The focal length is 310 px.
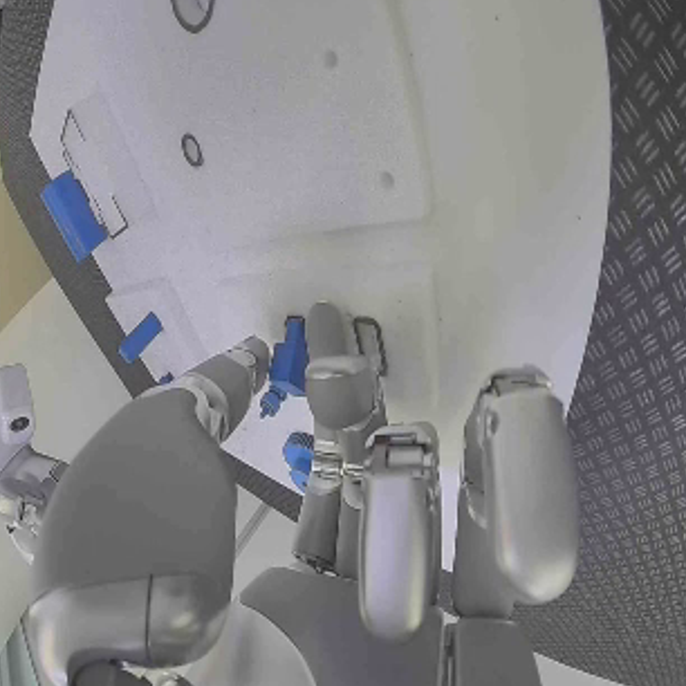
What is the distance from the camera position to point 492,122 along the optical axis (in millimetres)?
68

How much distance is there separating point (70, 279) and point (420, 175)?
506mm

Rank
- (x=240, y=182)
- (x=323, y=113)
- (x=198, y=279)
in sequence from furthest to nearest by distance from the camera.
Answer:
1. (x=198, y=279)
2. (x=240, y=182)
3. (x=323, y=113)

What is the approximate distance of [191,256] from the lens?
0.524ft

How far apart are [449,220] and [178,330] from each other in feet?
0.607

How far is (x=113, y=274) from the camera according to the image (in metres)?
0.235

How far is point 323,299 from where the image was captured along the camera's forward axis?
121 millimetres

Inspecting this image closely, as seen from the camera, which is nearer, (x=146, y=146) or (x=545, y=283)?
(x=545, y=283)

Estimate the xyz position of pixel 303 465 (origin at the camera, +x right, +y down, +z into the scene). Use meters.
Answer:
(-0.026, 0.066, 0.194)

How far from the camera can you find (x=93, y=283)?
0.950 feet

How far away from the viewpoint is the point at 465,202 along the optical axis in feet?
0.272

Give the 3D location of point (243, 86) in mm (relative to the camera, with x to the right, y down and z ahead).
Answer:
(-29, -69, 84)

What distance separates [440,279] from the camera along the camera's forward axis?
3.91 inches

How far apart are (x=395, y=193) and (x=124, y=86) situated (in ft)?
0.461

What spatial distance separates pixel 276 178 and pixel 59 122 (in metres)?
0.219

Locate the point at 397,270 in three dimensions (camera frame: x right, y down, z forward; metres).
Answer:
(0.019, -0.020, 0.103)

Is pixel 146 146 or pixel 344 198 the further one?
pixel 146 146

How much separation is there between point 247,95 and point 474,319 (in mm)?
95

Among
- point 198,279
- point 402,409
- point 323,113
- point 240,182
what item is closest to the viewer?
point 323,113

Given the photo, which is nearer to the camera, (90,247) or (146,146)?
(146,146)

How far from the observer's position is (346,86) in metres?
0.074

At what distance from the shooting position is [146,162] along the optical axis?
5.24 inches

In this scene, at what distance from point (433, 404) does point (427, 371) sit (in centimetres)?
1.6
